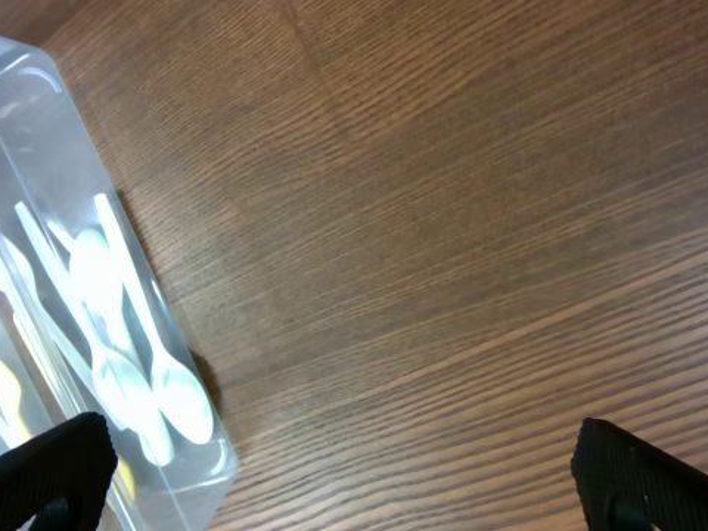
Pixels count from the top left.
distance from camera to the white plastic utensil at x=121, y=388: 31.5 cm
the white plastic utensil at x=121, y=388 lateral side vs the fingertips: left
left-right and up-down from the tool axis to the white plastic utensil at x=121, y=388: left 14.7 cm; down 13.5 cm
